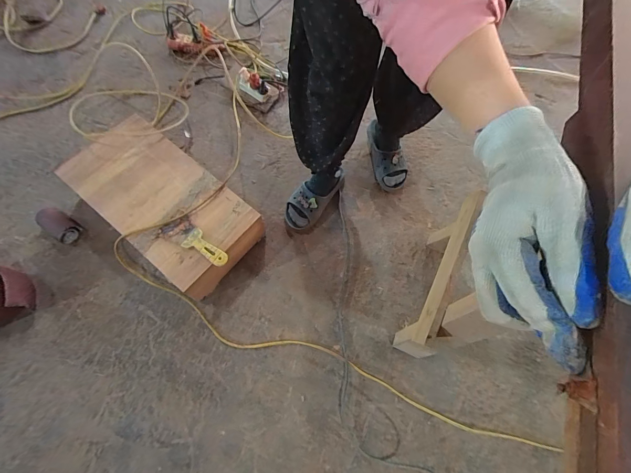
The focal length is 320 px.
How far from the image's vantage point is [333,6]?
52.5cm

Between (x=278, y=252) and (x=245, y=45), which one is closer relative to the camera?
(x=278, y=252)

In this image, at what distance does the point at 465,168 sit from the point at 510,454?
83.6cm

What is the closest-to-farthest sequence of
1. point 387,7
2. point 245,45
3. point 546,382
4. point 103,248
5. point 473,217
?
point 387,7 < point 473,217 < point 546,382 < point 103,248 < point 245,45

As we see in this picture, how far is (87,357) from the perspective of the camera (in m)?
0.850

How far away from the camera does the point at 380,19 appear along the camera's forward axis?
0.994ft

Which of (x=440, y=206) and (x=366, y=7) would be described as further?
(x=440, y=206)

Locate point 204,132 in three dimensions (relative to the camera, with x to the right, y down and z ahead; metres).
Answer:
(-0.387, -0.361, 1.116)

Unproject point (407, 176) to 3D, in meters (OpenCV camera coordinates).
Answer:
(0.308, -0.200, 1.079)

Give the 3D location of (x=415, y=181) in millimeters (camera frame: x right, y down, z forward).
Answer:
(338, -186, 1085)

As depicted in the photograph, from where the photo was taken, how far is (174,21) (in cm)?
117.5

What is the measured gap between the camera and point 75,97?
111.9 cm

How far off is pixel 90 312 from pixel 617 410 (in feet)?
3.565

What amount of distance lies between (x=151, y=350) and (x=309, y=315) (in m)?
0.431

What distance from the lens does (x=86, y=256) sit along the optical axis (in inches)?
38.15

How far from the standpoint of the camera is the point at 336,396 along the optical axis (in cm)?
83.3

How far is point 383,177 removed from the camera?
3.406 feet

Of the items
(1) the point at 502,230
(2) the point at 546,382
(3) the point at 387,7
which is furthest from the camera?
(2) the point at 546,382

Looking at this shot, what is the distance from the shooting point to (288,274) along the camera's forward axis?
946 mm

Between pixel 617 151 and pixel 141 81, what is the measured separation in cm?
141.2

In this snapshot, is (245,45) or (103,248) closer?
(103,248)

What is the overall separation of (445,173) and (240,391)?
925 millimetres

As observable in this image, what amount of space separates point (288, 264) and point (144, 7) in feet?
4.002
